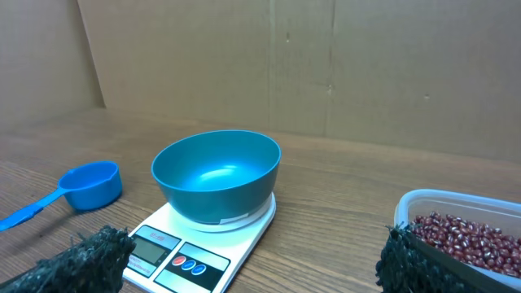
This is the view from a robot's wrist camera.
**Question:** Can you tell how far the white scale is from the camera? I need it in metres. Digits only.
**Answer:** 0.302

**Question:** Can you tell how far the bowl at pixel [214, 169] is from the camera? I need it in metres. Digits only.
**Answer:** 0.421

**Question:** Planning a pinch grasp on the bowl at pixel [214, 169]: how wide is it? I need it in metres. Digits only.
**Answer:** 0.148

